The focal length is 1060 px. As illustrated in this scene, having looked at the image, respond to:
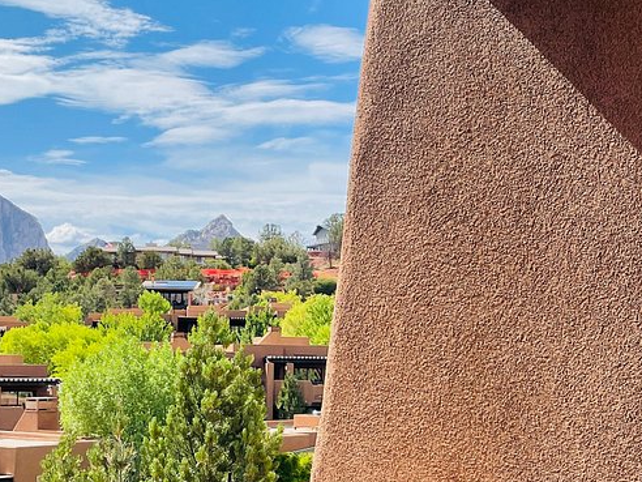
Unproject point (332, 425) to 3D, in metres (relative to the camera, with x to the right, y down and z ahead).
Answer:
(0.03, 0.47, 2.63)

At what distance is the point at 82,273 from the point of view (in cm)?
7693

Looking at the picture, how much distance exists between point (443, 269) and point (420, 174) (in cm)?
24

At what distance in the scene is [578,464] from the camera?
2.13 m

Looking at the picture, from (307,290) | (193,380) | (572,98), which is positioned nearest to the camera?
(572,98)

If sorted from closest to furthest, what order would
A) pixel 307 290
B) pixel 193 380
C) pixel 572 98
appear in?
1. pixel 572 98
2. pixel 193 380
3. pixel 307 290

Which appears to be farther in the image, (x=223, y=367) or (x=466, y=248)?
(x=223, y=367)

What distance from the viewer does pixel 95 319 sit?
56114 millimetres

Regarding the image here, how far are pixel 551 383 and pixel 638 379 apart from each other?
199mm

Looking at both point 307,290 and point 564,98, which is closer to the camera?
point 564,98

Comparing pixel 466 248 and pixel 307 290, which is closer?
pixel 466 248

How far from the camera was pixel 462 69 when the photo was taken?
249 centimetres

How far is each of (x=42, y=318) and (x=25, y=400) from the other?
2076 cm

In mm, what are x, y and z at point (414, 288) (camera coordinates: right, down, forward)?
(222, 114, 2505)

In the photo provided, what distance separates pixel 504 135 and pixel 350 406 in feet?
2.49

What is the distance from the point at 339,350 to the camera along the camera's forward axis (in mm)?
2682

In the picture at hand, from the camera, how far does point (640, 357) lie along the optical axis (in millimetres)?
2068

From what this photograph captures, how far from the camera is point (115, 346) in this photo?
103 feet

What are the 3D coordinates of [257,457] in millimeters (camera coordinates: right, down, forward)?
(-1065, 3650, 17515)

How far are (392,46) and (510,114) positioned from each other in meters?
0.42

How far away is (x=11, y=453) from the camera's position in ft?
81.0

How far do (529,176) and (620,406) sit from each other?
0.54 metres

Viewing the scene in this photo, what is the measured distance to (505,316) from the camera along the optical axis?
2.30 m
